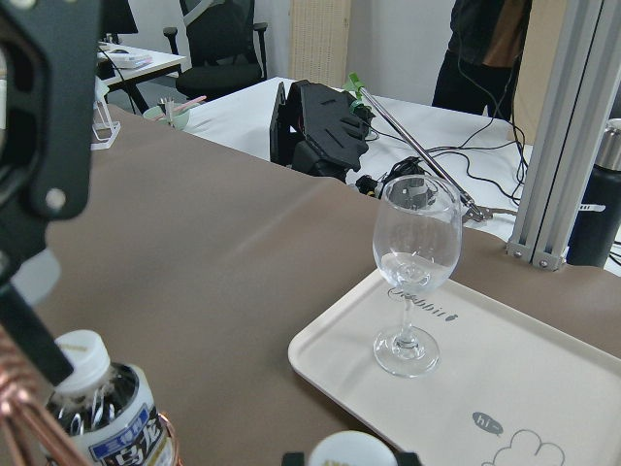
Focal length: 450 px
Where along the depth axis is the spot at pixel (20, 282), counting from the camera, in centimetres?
11 cm.

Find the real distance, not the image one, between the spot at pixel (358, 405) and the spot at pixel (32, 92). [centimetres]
40 cm.

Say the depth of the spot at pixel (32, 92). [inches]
4 in.

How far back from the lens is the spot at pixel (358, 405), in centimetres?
43 cm.

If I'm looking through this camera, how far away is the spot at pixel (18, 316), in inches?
4 in.

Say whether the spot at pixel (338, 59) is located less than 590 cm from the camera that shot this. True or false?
True.

